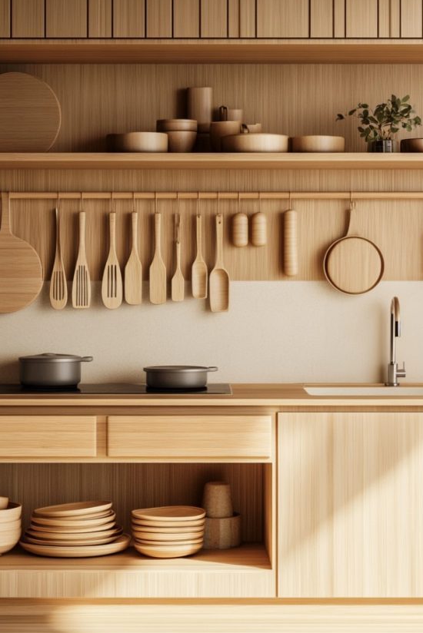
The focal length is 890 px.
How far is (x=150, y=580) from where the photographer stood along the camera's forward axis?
320cm

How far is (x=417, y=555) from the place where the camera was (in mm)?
3167

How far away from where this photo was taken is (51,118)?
3632 millimetres

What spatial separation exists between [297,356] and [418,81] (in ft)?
4.15

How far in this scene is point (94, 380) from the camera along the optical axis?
12.2 ft

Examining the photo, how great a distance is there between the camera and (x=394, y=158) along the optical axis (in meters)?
3.35

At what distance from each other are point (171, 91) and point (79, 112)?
15.5 inches

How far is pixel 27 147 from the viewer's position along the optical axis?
11.9ft

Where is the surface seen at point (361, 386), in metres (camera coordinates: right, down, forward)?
(0.62, 0.29, 3.66)

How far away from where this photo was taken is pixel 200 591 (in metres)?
3.20

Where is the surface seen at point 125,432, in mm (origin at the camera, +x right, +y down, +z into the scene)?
(-305, 412, 3177)

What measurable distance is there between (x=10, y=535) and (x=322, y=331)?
1481 mm

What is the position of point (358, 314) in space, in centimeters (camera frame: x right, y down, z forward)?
(62, -1, 373)

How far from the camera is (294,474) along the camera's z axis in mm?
3182

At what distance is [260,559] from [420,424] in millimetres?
790

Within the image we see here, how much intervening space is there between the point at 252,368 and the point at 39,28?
1595mm

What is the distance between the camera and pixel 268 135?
3.38 meters

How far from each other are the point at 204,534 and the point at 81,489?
0.56 m
